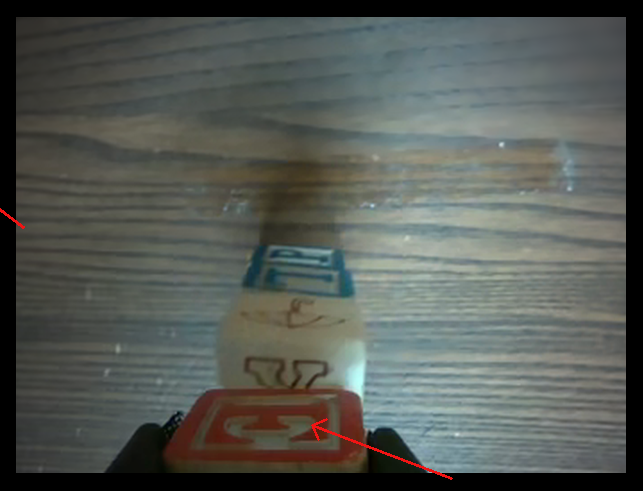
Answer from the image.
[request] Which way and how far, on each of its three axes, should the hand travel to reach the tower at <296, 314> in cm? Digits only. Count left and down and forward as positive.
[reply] -0.2, -0.3, +4.1
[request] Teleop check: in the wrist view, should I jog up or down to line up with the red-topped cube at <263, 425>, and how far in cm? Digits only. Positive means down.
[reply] -0.9
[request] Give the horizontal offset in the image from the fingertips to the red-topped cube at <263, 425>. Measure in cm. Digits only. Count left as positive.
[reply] +0.3
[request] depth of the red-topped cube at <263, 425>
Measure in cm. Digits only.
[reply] 8.9
